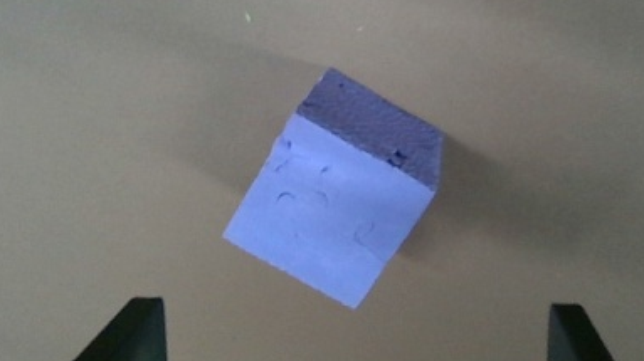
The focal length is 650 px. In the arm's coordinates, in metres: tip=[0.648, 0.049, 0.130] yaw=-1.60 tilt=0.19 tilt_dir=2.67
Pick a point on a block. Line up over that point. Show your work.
Block: at (347, 183)
Where the gripper would land: (387, 208)
Gap right in the picture ≈ -0.014 m
Gap up in the picture ≈ 0.009 m
Picture right, in the arm's axes = (cos(yaw), sin(yaw)) = (cos(-1.60), sin(-1.60)) = (-0.029, -1.000)
Picture up, in the arm's axes = (-sin(yaw), cos(yaw)) = (1.000, -0.029)
Move = gap right * picture right + gap up * picture up = -0.014 * (-0.029, -1.000) + 0.009 * (1.000, -0.029) = (0.009, 0.014) m
Goal = tip + move = (0.648, 0.049) + (0.009, 0.014) = (0.657, 0.063) m
Length of the move = sqrt(0.009^2 + 0.014^2) = 0.017 m
Lined up before the move (within 0.02 m)? 0.017 < 0.02, so yes
